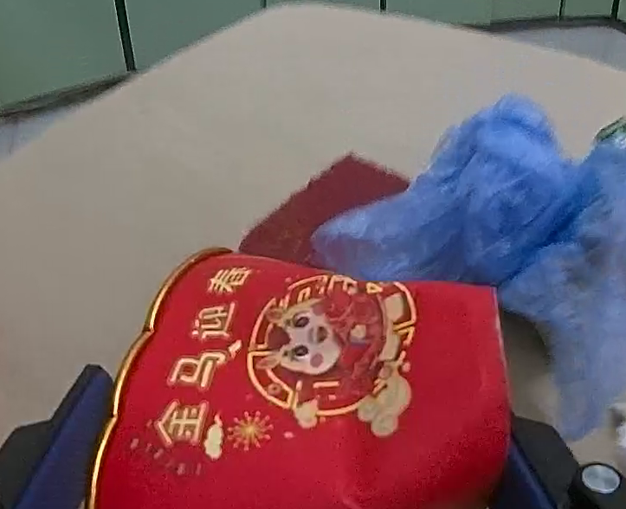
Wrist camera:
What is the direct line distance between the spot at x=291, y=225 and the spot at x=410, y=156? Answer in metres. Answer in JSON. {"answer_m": 0.10}
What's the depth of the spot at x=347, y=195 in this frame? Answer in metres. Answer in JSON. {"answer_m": 0.24}
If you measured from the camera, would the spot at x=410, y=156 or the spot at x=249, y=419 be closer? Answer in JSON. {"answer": "spot at x=249, y=419"}
